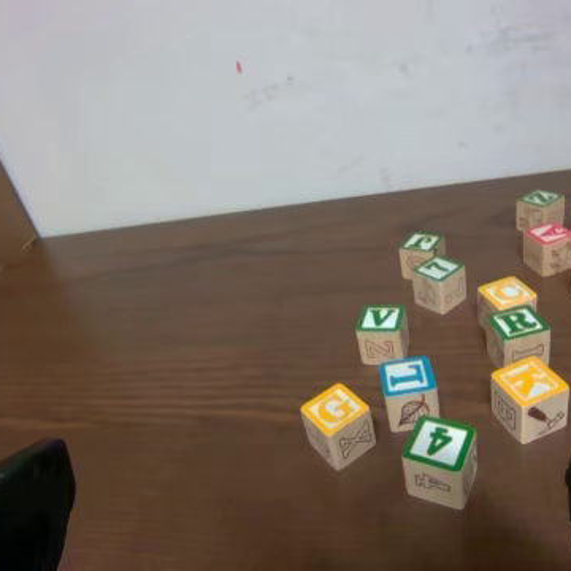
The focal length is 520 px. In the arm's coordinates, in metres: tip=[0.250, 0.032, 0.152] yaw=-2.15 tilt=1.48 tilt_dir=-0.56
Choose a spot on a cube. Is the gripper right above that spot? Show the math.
Cube: at (528, 387)
Going straight down, the gripper lands: below the image
Gap right in the image: about 0.091 m
Gap up in the image: about 0.144 m
Image right, in the arm's axes = (cos(yaw), sin(yaw)) = (cos(-2.15), sin(-2.15)) = (-0.547, -0.837)
Image up, in the arm's axes = (-sin(yaw), cos(yaw)) = (0.837, -0.547)
Move = gap right * image right + gap up * image up = 0.091 * (-0.547, -0.837) + 0.144 * (0.837, -0.547) = (0.071, -0.155) m
Target = tip + move = (0.250, 0.032) + (0.071, -0.155) = (0.321, -0.123) m
Distance to move = sqrt(0.071^2 + (-0.155)^2) = 0.170 m
Lined up (within 0.02 m)? 0.170 >= 0.02, so no
